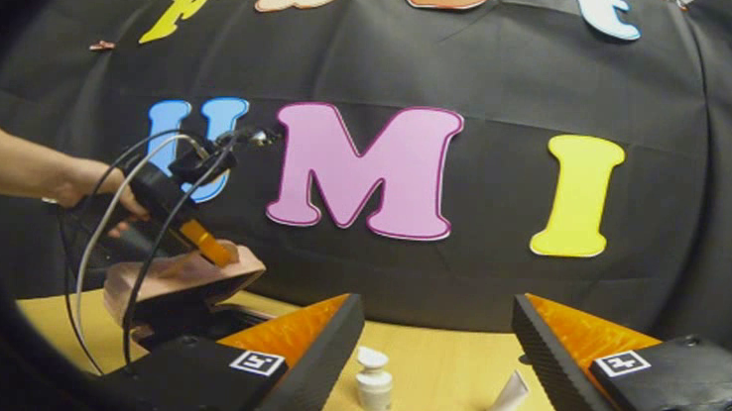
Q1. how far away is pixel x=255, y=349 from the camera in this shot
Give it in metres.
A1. 0.094 metres

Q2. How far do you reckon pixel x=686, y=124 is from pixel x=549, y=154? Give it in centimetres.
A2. 40.6 centimetres

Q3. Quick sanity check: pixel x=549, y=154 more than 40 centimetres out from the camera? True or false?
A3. True

